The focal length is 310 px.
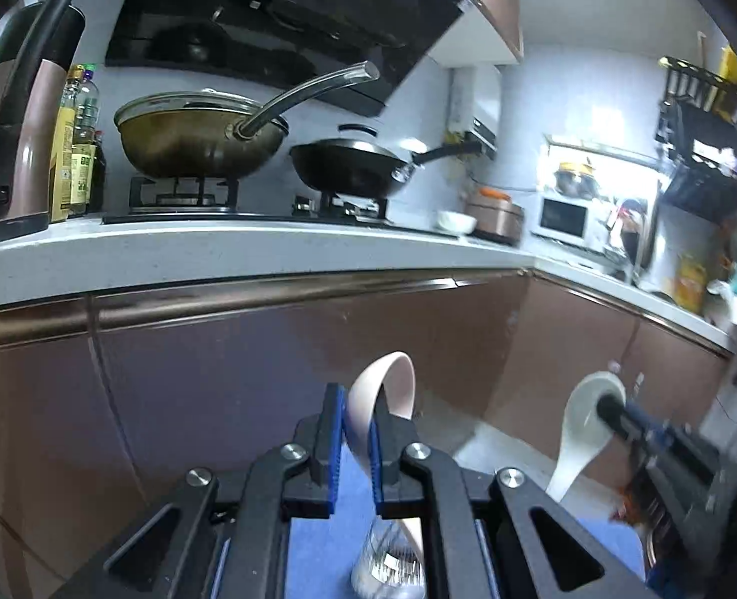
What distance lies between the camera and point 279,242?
0.923 ft

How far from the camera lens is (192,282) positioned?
235mm

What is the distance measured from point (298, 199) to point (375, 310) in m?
0.22

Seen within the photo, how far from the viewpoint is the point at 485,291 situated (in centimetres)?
71.3

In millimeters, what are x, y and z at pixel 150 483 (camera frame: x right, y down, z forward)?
(-252, 212, 240)

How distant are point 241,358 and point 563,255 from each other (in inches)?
61.43

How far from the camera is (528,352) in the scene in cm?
102.5

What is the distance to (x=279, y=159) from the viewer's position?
81.2cm

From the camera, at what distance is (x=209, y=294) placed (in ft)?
0.82

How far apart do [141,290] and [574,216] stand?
1655mm

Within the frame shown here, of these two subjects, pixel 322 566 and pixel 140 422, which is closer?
pixel 140 422

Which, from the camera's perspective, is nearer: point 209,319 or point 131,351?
point 131,351

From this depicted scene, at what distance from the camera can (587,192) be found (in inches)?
46.47

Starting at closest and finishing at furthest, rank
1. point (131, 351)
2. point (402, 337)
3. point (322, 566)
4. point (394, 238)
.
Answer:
point (131, 351), point (322, 566), point (394, 238), point (402, 337)

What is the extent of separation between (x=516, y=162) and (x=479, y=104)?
412mm

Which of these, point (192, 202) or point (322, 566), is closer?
point (322, 566)

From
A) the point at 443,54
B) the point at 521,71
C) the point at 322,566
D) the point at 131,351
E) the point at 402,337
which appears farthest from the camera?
the point at 521,71

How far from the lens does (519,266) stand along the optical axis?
845 millimetres

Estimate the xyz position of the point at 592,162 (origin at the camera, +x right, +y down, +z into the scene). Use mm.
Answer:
(1203, -741, 1191)

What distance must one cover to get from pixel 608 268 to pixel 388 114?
1229mm

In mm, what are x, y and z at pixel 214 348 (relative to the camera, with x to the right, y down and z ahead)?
(-150, 47, 270)

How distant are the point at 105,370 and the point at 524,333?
1.17 metres

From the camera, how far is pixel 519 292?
0.96 meters
